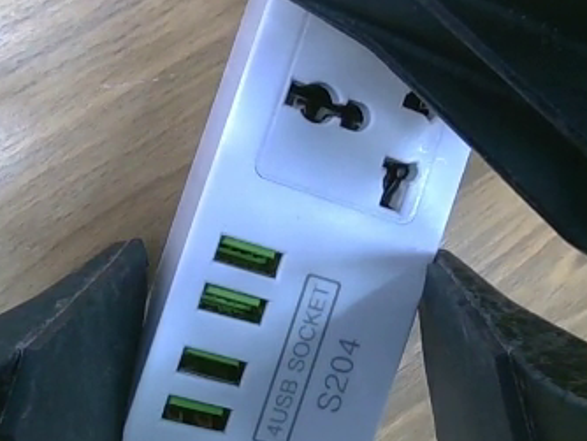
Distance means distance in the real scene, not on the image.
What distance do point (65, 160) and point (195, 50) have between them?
0.037 metres

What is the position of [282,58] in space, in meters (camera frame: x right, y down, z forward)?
(-0.002, -0.029, 0.120)

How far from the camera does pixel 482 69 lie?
0.291 feet

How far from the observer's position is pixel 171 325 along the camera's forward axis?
12.5 cm

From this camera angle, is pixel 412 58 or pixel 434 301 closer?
pixel 412 58

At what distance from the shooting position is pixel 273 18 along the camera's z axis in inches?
4.66

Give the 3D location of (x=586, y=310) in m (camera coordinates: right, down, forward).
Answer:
(0.082, 0.025, 0.191)

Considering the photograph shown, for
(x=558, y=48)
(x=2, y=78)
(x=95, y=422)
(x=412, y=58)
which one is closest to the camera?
(x=558, y=48)

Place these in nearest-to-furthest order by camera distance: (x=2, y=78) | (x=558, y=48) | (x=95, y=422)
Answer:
1. (x=558, y=48)
2. (x=95, y=422)
3. (x=2, y=78)

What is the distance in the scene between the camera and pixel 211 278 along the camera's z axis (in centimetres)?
12.5

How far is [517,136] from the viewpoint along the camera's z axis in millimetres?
94

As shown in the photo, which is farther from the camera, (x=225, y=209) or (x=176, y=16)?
(x=176, y=16)

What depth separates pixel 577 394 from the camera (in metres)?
0.069

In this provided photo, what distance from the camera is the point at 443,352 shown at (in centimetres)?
12.1

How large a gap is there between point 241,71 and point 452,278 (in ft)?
0.169

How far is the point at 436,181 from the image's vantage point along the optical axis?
13.1 centimetres

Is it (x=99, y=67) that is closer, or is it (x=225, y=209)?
(x=225, y=209)

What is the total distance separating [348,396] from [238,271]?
0.108ft

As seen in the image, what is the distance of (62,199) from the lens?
148 millimetres

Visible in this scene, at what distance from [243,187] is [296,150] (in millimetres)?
12

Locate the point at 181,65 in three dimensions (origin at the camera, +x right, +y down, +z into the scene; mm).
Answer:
(-25, -34, 151)

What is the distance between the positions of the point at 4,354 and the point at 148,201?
6.8 centimetres

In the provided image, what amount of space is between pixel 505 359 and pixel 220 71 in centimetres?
9.5
